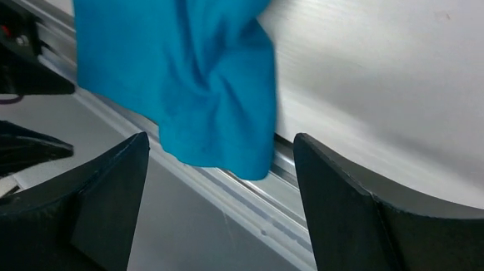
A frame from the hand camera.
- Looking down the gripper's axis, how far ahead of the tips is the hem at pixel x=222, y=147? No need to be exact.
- 4 centimetres
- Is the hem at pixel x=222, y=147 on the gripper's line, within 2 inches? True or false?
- false
